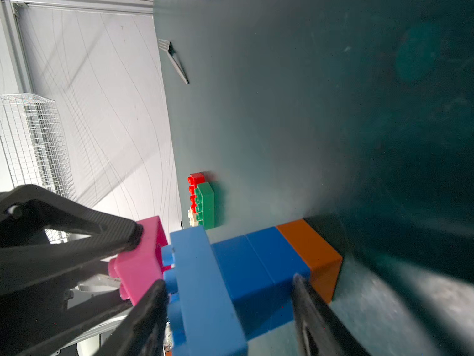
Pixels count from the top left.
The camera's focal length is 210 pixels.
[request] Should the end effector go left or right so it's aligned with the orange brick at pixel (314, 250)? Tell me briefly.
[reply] From what I can see, right.
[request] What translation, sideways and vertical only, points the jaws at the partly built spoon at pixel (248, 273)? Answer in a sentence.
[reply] 1.1 centimetres to the right and 1.0 centimetres up should do it.
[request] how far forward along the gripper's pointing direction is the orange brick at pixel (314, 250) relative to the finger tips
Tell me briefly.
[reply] 1.5 centimetres along the approach axis.
